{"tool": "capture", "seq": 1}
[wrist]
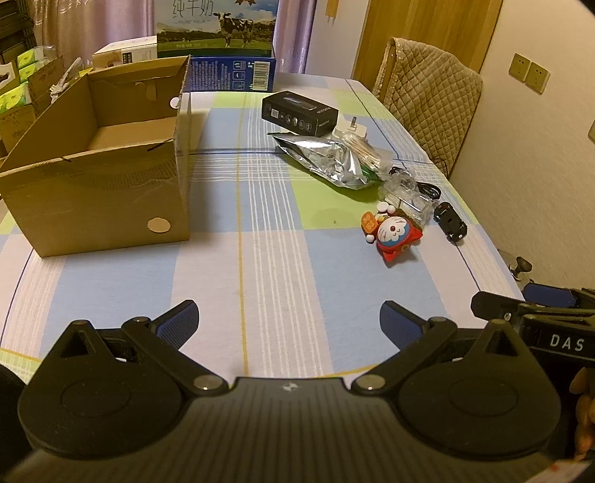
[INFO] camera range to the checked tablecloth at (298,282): 28.0 cm
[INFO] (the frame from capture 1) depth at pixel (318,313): 25.9 cm
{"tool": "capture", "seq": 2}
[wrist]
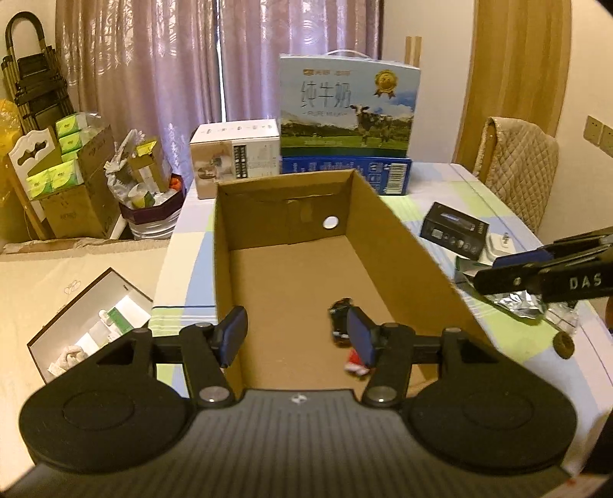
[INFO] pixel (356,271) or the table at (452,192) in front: pixel (356,271)
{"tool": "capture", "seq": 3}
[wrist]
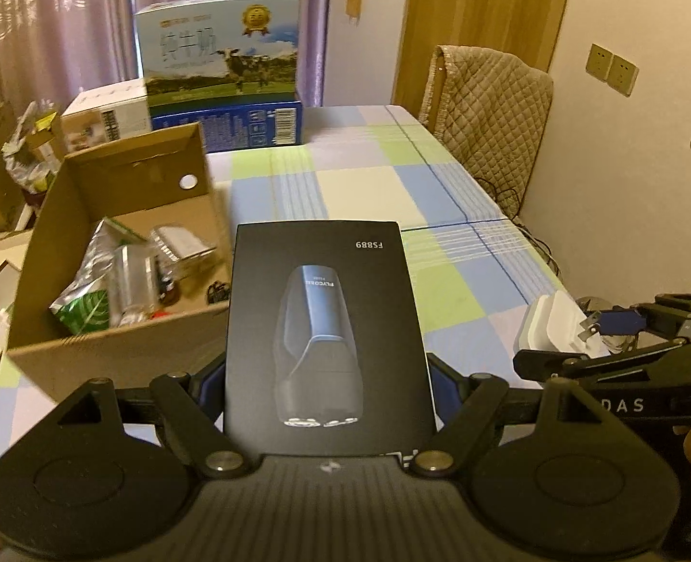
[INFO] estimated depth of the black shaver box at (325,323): 13.4 cm
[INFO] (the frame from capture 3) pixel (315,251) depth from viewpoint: 15.4 cm
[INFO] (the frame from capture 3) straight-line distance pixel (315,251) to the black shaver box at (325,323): 3.5 cm
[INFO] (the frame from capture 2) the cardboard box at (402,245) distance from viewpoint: 31.9 cm
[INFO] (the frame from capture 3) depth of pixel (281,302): 14.0 cm
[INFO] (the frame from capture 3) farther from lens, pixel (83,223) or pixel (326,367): pixel (83,223)
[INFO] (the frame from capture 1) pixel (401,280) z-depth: 29.6 cm
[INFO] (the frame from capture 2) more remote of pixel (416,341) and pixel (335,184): pixel (335,184)
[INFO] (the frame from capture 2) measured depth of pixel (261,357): 31.9 cm
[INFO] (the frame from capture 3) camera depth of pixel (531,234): 107.0 cm
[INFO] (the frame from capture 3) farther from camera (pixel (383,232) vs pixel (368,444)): pixel (383,232)
